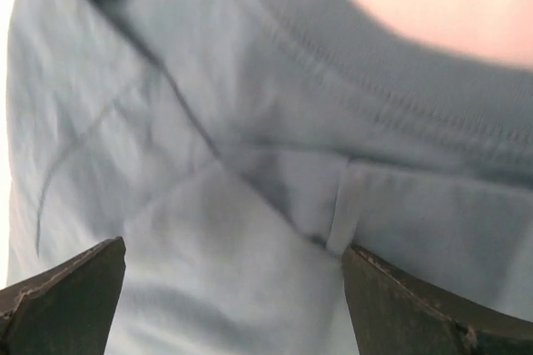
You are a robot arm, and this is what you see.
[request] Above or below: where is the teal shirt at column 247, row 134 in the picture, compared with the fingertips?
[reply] above
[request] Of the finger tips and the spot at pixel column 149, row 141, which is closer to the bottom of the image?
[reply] the finger tips
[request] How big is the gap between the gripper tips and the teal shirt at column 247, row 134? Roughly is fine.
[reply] 5 cm
